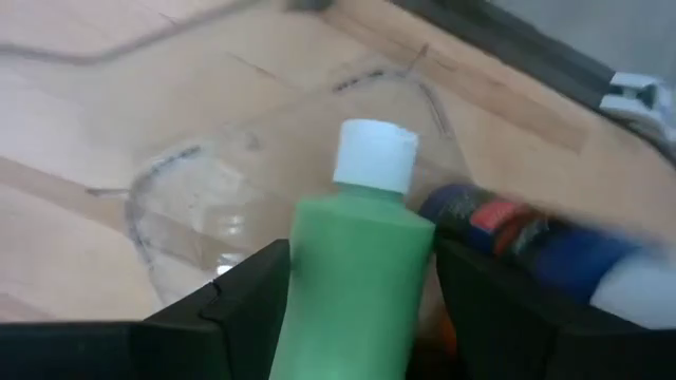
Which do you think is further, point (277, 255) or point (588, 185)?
point (588, 185)

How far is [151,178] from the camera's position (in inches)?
5.69

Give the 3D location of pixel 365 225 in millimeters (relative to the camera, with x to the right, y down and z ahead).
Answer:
(8, 10, 103)

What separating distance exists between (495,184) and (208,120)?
13.1cm

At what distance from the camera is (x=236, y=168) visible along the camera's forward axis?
0.483 feet

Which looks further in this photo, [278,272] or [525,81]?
[525,81]

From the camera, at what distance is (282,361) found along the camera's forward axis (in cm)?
11.0

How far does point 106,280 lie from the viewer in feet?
0.476

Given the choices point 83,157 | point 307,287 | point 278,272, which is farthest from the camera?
point 83,157

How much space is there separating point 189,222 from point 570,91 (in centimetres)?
18.2

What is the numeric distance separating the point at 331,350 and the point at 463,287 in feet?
0.147

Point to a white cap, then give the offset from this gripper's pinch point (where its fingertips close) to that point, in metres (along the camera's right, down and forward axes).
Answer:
(376, 156), offset (0.002, -0.032, 0.007)

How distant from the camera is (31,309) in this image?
0.143 metres

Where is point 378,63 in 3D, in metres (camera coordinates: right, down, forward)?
(0.017, -0.057, 0.150)

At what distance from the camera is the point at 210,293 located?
67mm

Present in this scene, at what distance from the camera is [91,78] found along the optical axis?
0.462ft

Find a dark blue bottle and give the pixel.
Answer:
(507, 227)

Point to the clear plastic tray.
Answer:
[211,201]

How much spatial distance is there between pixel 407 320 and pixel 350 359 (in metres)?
0.021

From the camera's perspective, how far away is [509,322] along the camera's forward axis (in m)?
0.071
